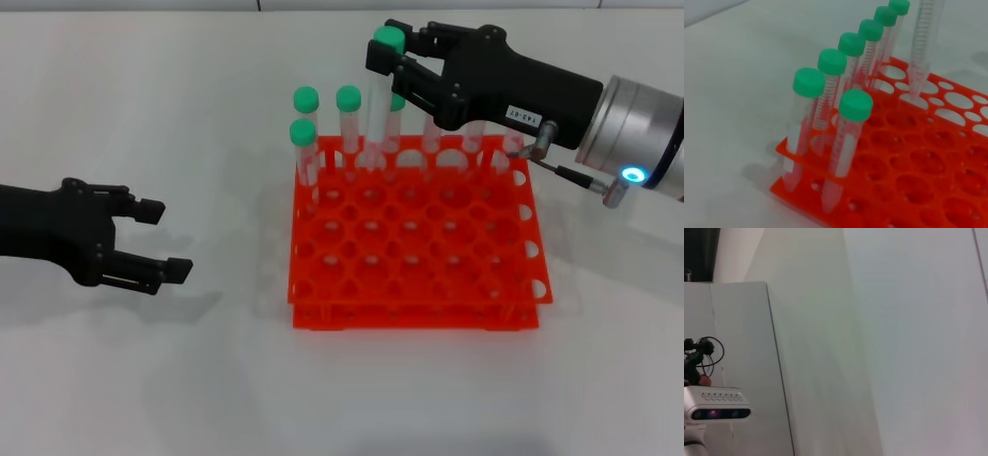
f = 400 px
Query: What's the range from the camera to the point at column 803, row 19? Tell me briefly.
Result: Roughly 59.2 centimeters.
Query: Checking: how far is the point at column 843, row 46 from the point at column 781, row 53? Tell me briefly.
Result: Around 20.1 centimeters.
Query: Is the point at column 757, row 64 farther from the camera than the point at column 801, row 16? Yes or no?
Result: No.
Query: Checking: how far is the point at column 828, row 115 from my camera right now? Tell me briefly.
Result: Roughly 32.0 centimeters from the viewpoint.
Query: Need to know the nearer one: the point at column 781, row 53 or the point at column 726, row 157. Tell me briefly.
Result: The point at column 726, row 157.
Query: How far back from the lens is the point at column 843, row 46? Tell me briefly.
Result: Its depth is about 31.8 centimeters.
